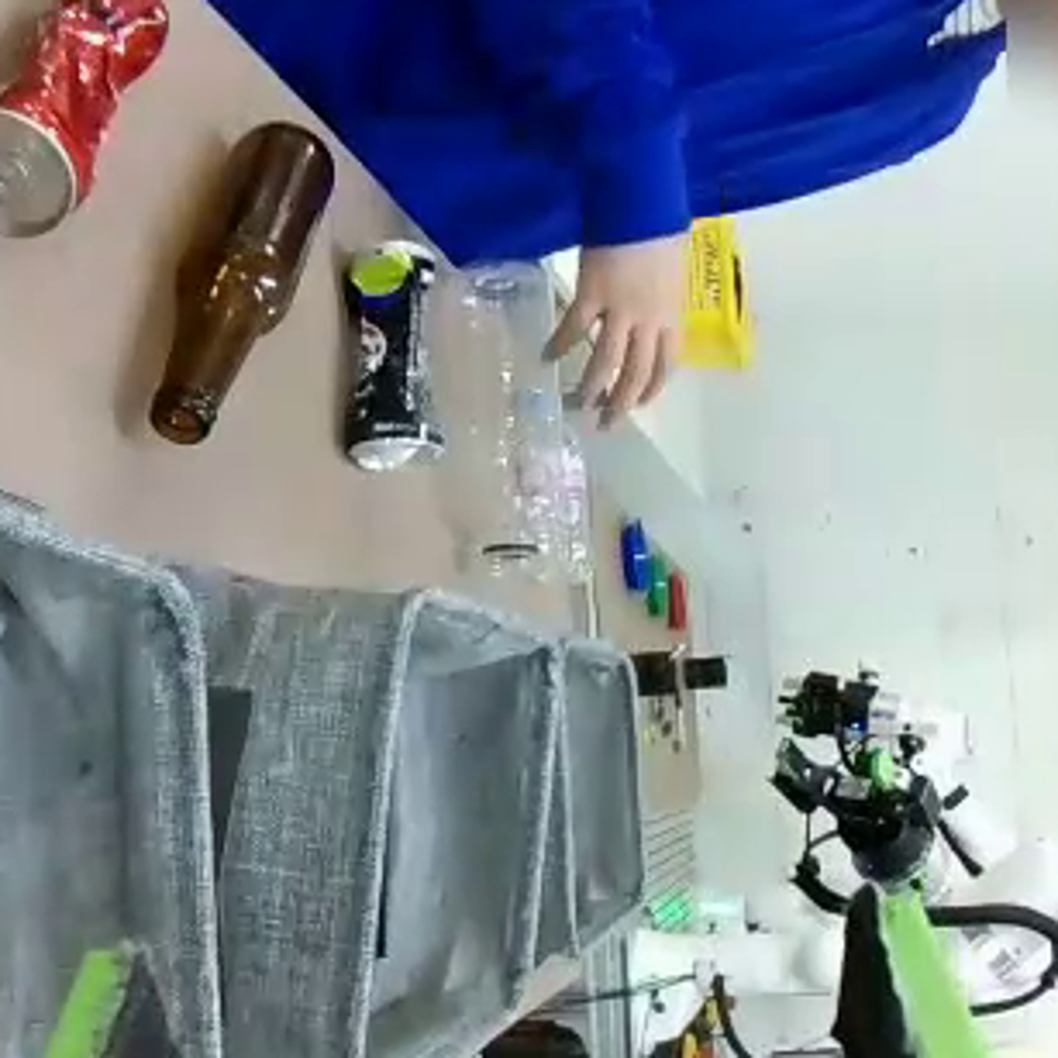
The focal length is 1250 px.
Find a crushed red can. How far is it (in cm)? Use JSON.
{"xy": [18, 163], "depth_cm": 39.9}
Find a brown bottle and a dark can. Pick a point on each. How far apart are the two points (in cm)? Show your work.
Brown bottle: pixel (242, 267), depth ≈ 52.9 cm
Dark can: pixel (394, 432), depth ≈ 70.8 cm
Offset in the image plane ≈ 7.6 cm
Depth offset = 70.8 - 52.9 = 17.9 cm
Straight-line distance = √(offset in the image plane² + depth offset²) = √(7.6² + 17.9²) = 19.4 cm
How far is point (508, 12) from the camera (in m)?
0.766
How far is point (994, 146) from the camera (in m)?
2.525
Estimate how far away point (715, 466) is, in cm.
331.0
